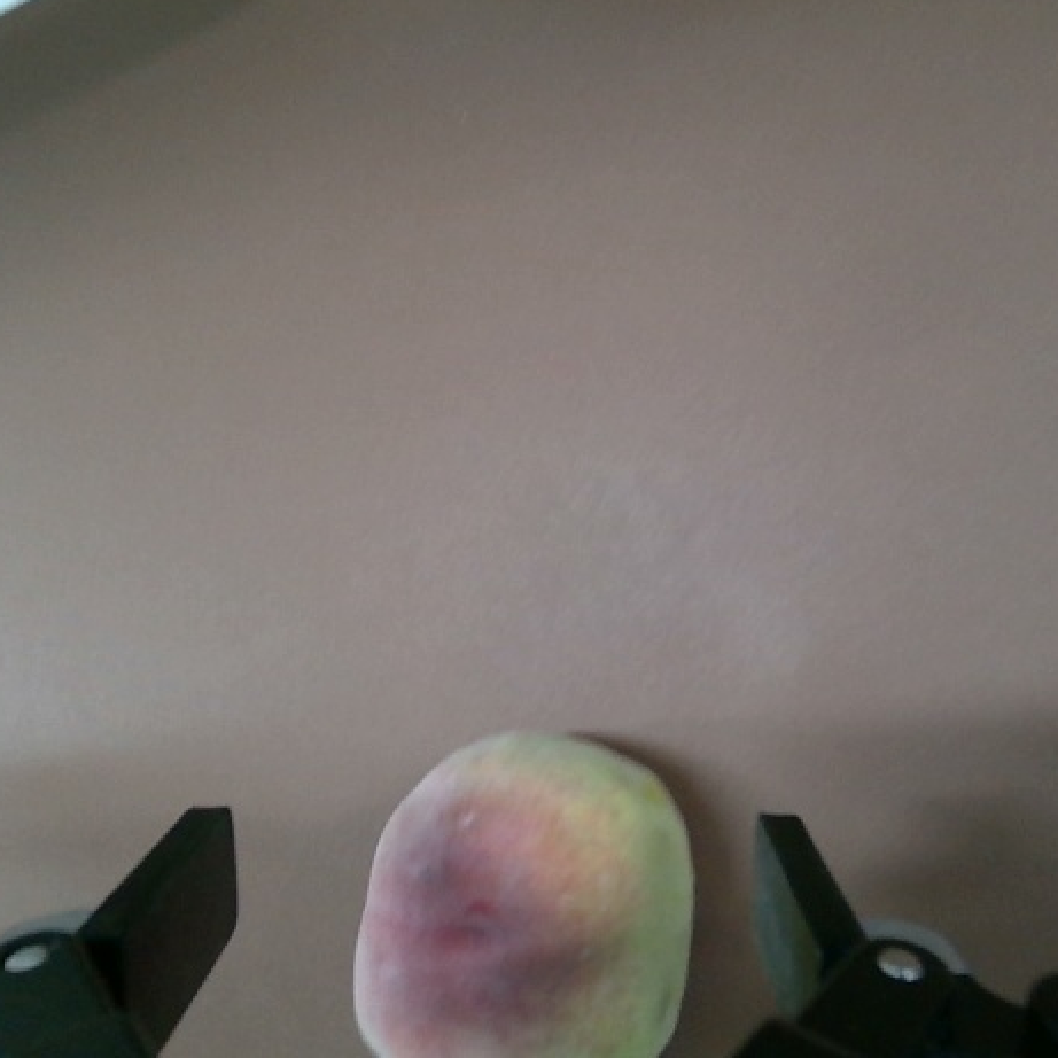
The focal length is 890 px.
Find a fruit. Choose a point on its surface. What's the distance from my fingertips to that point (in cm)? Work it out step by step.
Where the fingertips would meet: pixel (502, 834), depth ~ 16.4 cm
Fruit: pixel (526, 921), depth ~ 16.6 cm
Forward = object depth - fingertip depth = 16.6 - 16.4 = 0.2 cm
Right of the fingertips ~ 0.4 cm
Down from the fingertips ~ 1.7 cm
Straight-line distance = sqrt(forward**2 + right**2 + down**2) = sqrt(0.2**2 + 0.4**2 + 1.7**2) = 1.8 cm
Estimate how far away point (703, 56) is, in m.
0.246
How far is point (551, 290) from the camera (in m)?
0.253
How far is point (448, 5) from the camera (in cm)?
27.9
